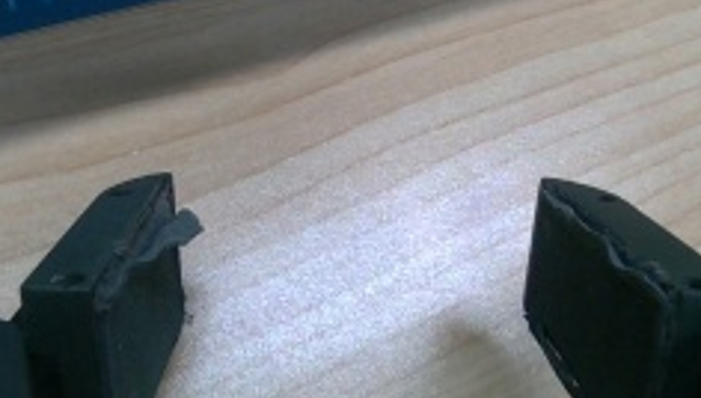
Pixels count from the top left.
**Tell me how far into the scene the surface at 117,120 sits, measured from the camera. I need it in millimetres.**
125

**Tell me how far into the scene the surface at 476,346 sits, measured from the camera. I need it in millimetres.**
115

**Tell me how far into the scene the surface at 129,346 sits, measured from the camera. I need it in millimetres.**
74

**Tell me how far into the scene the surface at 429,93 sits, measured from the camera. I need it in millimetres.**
144

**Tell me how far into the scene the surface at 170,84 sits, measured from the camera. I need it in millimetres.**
132

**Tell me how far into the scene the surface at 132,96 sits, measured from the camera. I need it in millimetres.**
129

